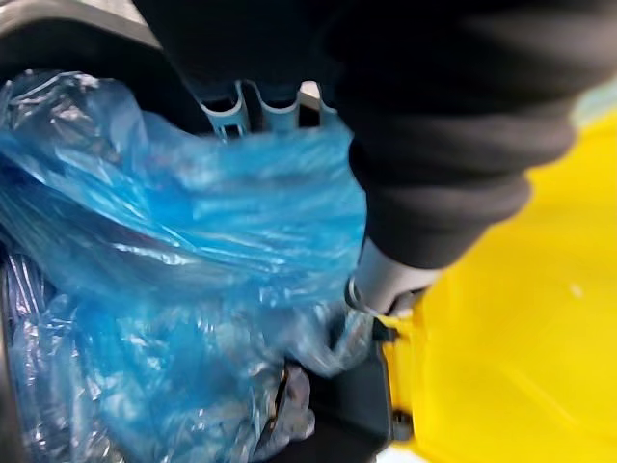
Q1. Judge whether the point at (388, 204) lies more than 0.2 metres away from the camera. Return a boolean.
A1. false

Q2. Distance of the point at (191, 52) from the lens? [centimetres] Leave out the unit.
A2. 6.5

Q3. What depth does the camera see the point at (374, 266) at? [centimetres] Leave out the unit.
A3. 9.2

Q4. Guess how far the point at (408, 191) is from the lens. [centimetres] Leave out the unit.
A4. 6.1

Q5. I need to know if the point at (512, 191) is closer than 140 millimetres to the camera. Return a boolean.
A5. true

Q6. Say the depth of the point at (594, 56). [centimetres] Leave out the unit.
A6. 3.8

